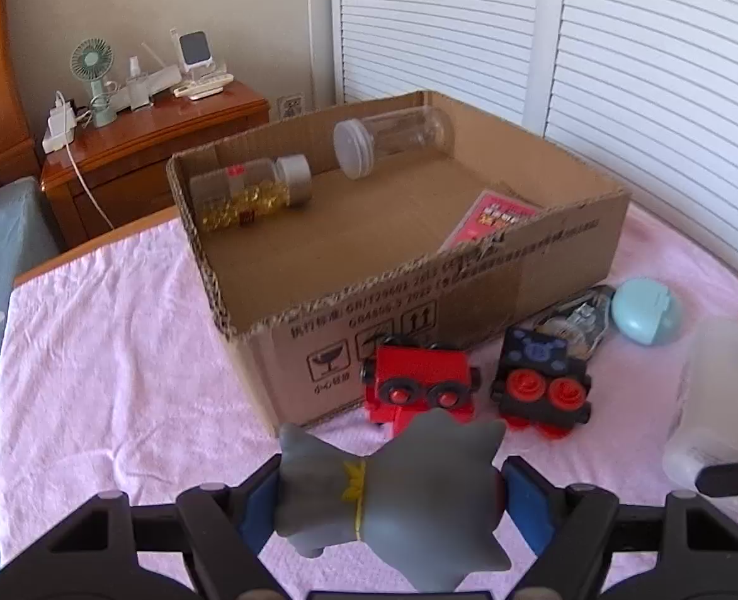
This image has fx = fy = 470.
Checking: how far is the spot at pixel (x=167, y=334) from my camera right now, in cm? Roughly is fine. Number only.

29

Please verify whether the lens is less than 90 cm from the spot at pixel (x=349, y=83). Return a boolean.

False

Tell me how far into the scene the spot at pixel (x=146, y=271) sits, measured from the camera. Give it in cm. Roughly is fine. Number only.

35

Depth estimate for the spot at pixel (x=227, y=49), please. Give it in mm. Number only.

1115

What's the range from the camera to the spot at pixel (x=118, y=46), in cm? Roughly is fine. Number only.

93

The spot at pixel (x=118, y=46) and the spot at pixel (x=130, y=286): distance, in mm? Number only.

980

